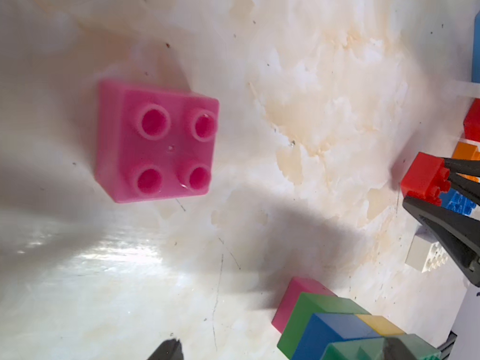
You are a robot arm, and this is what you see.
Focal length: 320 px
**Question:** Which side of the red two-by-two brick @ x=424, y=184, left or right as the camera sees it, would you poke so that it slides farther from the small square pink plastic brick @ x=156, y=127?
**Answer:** left

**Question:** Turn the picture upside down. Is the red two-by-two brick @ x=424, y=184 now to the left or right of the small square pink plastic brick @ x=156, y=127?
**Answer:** left

